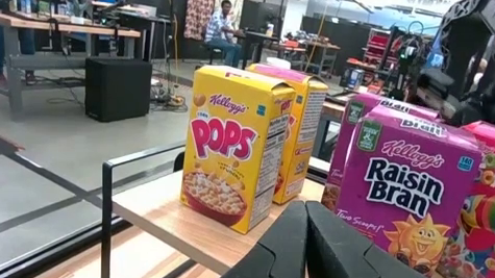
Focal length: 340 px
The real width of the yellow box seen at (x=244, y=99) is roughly 8 cm.
